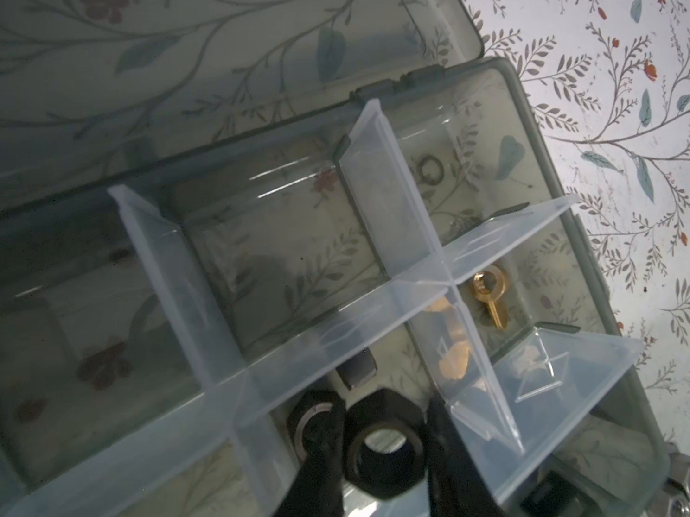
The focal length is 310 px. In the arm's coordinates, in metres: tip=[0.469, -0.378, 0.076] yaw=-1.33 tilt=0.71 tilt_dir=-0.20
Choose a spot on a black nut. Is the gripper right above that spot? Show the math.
Black nut: pixel (384, 475)
Where the gripper would land: (384, 419)
Offset right in the image ~ -0.002 m
Offset up in the image ~ -0.012 m
Image right, in the arm's axes = (cos(yaw), sin(yaw)) = (cos(-1.33), sin(-1.33)) = (0.238, -0.971)
Image up, in the arm's axes = (-sin(yaw), cos(yaw)) = (0.971, 0.238)
Move = offset right * image right + offset up * image up = -0.002 * (0.238, -0.971) + (-0.012) * (0.971, 0.238) = (-0.012, -0.001) m
Target = tip + move = (0.469, -0.378) + (-0.012, -0.001) = (0.457, -0.379) m
Length of the move = sqrt((-0.012)**2 + (-0.001)**2) = 0.012 m
Lined up (within 0.02 m)? 0.012 < 0.02, so yes
